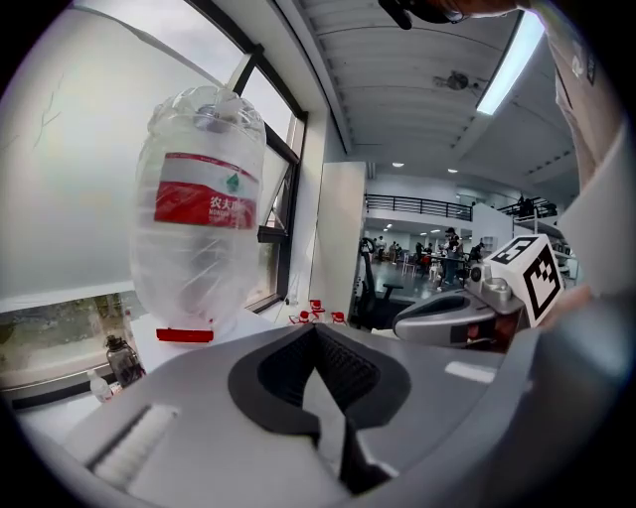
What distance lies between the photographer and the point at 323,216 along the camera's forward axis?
1378mm

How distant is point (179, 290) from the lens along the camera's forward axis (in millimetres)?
171

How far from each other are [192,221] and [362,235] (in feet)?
4.395

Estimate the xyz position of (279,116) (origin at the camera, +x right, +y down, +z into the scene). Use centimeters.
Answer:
(-36.4, -138.2, 118.4)

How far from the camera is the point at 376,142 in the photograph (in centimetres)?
213.0

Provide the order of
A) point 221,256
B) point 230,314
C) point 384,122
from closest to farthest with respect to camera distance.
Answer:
point 221,256 < point 230,314 < point 384,122

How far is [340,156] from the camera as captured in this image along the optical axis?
6.603 ft

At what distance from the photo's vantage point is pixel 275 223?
148.6cm

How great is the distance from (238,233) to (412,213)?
7.663m

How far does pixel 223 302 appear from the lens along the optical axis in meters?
0.229

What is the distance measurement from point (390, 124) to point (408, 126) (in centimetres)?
28.0

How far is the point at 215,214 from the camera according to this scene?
191 mm

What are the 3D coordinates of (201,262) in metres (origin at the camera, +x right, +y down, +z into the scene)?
(-0.165, 0.014, 0.186)

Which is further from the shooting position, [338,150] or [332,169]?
[338,150]

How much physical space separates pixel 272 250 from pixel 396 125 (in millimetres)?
2432

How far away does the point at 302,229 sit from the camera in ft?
4.745

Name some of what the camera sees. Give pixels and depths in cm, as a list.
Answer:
- bottle (198, 248): 18.0 cm
